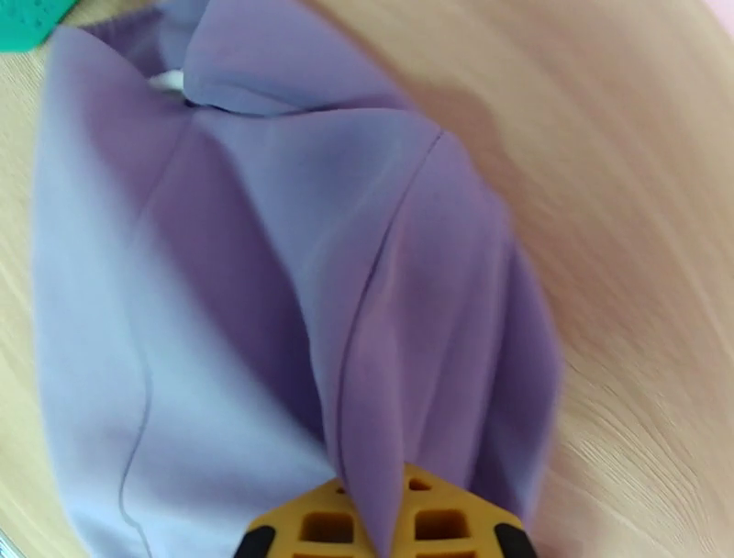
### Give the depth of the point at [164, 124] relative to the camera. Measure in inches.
4.5 inches

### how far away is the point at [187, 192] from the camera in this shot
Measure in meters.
0.118 meters

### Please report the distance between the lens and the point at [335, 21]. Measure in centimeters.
11.5 centimeters

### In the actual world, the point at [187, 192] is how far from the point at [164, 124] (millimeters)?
30 millimeters

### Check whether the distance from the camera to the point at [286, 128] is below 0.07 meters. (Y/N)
N

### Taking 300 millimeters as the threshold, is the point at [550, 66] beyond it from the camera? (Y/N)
N

